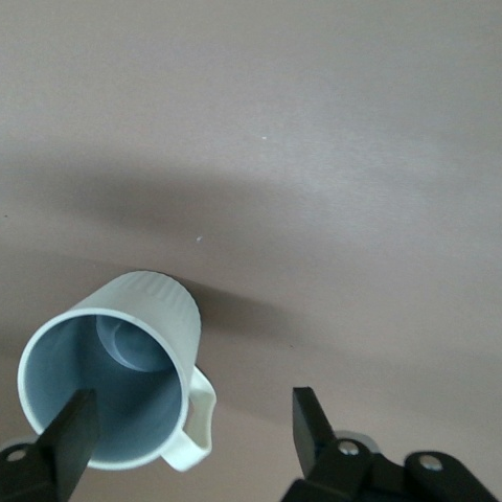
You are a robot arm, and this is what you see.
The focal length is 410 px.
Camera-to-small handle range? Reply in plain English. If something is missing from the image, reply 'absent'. Approximately 11.6 inches.
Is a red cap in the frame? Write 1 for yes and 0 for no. 0
